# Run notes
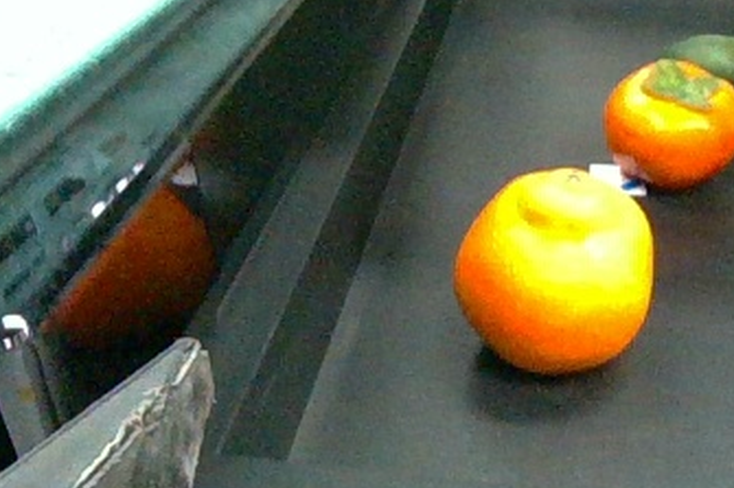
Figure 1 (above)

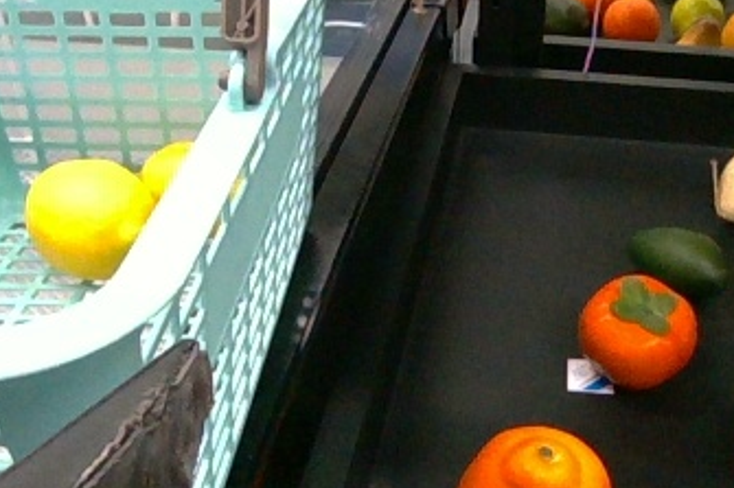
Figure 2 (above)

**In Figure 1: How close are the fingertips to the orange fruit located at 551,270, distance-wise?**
around 288 millimeters

